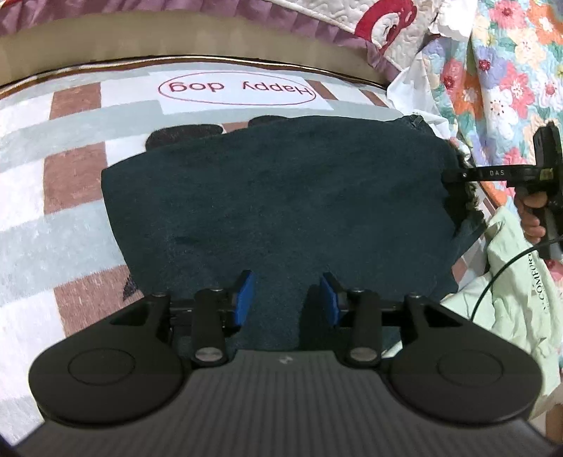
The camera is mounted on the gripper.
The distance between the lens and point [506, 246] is 393 millimeters.
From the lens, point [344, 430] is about 42 millimeters away.
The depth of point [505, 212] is 465 millimeters.
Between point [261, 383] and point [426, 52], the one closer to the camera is point [261, 383].
